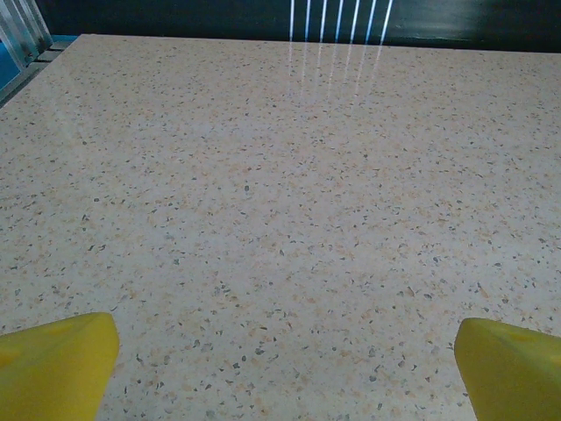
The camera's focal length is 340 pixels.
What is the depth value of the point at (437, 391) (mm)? approximately 151 mm
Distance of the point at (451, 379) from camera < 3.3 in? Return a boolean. false
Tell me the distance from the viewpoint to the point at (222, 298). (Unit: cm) approximately 17.8 cm
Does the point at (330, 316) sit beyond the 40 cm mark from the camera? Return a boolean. false
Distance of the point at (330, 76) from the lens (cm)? approximately 34.2 cm
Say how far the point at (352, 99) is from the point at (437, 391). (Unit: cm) approximately 24.5 cm
